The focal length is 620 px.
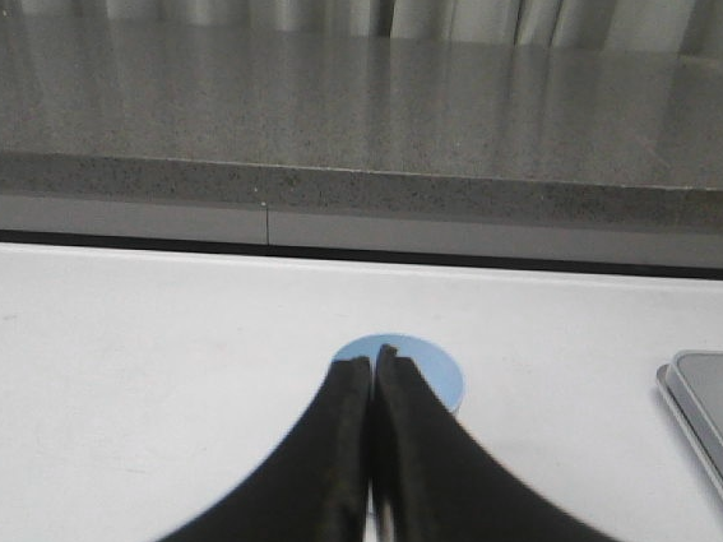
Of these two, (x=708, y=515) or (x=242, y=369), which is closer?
(x=708, y=515)

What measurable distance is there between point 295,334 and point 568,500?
0.756ft

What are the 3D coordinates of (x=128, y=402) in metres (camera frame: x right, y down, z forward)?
(-0.157, 0.088, 0.429)

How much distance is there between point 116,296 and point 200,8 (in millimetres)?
732

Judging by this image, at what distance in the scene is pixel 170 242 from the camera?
1.958 feet

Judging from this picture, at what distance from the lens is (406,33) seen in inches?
42.87

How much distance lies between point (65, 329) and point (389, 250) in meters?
0.283

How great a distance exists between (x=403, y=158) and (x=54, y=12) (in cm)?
85.0

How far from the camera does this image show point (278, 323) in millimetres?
511

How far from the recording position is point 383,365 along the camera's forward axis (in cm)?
12.2

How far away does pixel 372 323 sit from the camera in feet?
1.695

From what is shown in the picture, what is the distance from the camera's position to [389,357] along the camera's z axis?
125 mm

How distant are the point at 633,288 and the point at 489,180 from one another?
17.4 cm

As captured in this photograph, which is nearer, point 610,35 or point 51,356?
point 51,356

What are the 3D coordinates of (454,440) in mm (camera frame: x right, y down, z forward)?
(13, 24, 88)

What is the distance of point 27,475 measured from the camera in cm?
37.6

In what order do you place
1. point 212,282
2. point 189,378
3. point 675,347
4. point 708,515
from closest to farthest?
point 708,515 → point 189,378 → point 675,347 → point 212,282

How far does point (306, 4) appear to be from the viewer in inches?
42.75

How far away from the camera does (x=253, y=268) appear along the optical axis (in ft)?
1.905

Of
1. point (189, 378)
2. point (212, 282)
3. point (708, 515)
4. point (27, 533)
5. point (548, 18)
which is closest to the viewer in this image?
point (27, 533)

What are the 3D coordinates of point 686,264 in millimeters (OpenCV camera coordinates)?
(311, -6, 598)

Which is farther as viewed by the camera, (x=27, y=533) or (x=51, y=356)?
(x=51, y=356)
